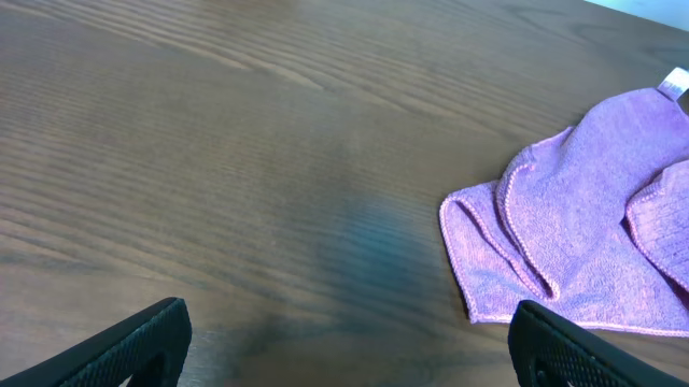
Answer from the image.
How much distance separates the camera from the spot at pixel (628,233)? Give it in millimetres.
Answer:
Somewhere near 274 millimetres.
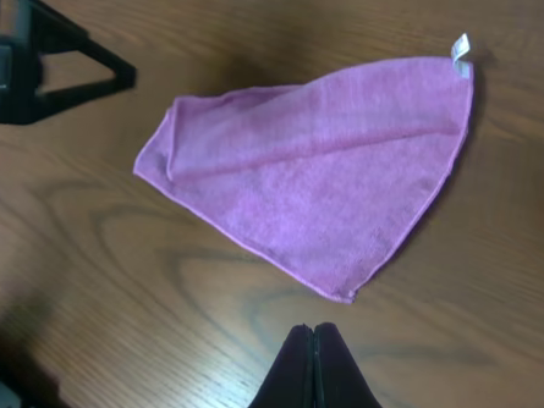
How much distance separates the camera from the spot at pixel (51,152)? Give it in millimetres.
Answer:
Somewhere near 508 millimetres.
